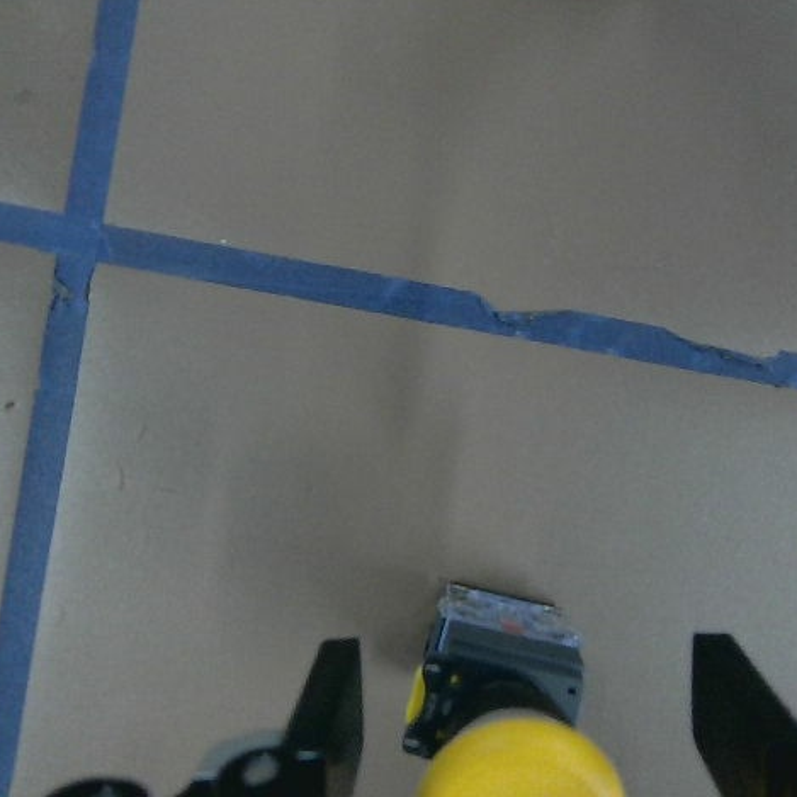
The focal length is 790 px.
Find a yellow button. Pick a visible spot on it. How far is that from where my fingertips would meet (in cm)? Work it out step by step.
Where the fingertips would meet: at (525, 679), depth ≈ 16.0 cm
Yellow button: at (514, 755), depth ≈ 14.0 cm
Ahead = object depth - fingertip depth = 14.0 - 16.0 = -2.0 cm
Right of the fingertips ≈ -0.3 cm
Down from the fingertips ≈ 0.6 cm
Distance = √(ahead² + right² + down²) = √((-2.0)² + (-0.3)² + 0.6²) = 2.1 cm
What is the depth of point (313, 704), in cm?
12.7
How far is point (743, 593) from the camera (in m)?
0.215
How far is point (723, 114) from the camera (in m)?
0.208
